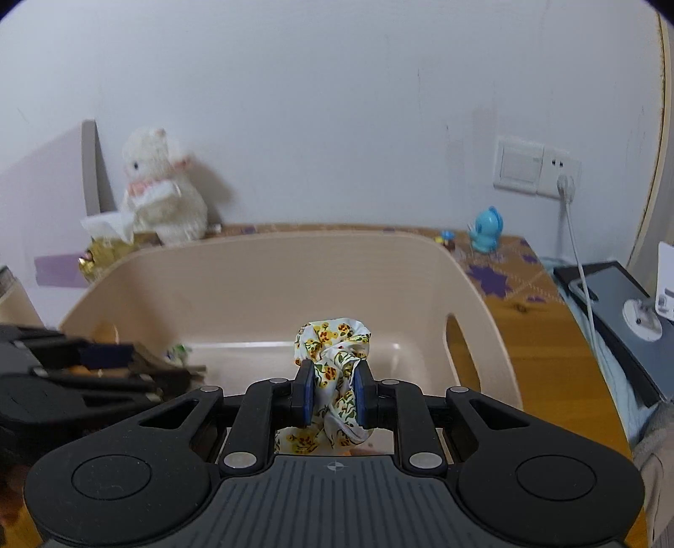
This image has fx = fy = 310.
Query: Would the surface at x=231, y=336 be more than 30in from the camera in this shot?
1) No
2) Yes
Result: 1) No
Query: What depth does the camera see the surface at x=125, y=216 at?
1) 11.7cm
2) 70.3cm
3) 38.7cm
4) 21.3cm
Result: 3) 38.7cm
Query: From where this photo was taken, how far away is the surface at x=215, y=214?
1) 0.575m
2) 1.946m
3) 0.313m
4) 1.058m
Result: 1) 0.575m
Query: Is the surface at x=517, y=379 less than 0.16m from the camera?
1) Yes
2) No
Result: 2) No
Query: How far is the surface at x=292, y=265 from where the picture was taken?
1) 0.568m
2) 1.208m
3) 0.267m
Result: 3) 0.267m
